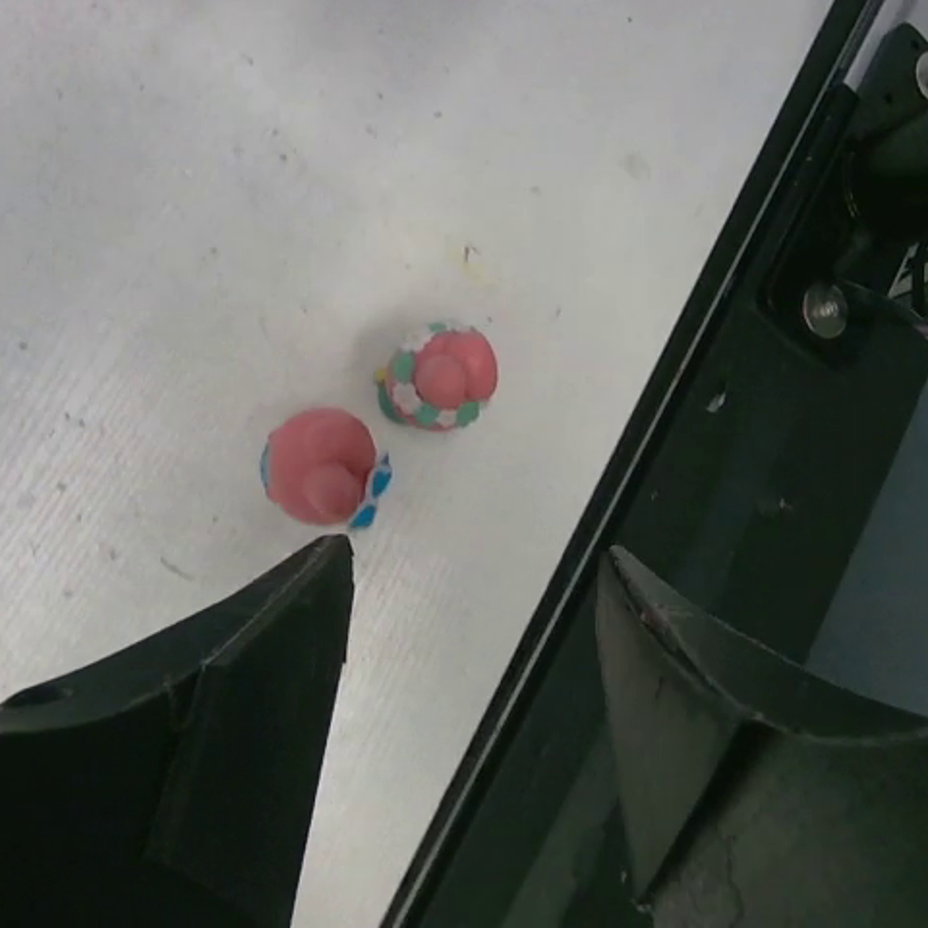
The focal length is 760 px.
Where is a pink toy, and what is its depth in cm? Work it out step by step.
Pixel: (437, 381)
Edge pixels: (437, 323), (437, 430)
Apparent span = 430 − 323 = 107 px
True span ≈ 3.9 cm
Distance from the camera = focal length × true span ÷ apparent span = 760 × 3.9 ÷ 107 = 27.7 cm
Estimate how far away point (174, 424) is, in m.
0.29
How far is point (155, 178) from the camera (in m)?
0.29
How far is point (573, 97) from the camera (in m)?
0.36
